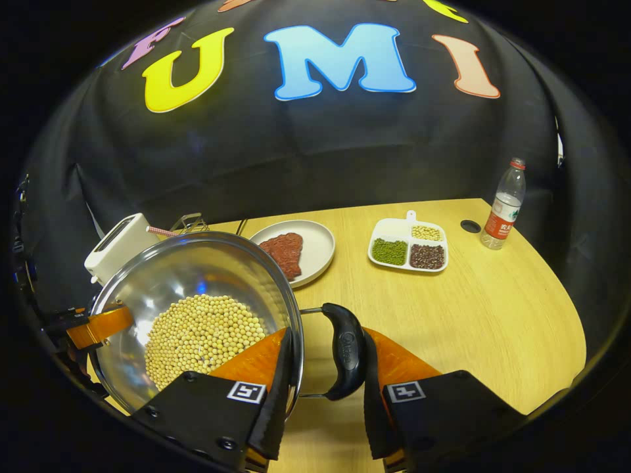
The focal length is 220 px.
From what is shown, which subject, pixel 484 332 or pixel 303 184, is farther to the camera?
pixel 303 184

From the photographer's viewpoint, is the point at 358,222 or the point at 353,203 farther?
the point at 353,203

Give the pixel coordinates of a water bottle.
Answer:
[501, 213]

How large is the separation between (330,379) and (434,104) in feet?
2.304

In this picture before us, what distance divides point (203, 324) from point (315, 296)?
0.205m

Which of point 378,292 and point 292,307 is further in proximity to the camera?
point 378,292

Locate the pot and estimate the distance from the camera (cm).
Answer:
[192, 282], 23.0 cm

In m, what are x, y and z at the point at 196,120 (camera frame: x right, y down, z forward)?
(-0.340, -0.373, 0.442)

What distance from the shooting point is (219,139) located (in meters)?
0.489

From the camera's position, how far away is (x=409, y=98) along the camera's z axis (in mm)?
392

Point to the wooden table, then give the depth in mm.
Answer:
(481, 328), 220 mm

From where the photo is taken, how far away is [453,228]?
441mm

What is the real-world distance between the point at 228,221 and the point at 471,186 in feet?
2.687

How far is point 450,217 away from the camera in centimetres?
48.1

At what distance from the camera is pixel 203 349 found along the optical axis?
16.6 cm

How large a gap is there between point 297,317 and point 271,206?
541 mm

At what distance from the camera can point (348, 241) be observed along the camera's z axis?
0.470 m

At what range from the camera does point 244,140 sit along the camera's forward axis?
0.497 meters

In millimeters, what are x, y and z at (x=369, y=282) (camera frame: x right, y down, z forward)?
(96, 93, 360)

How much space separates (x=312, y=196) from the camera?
1.976ft
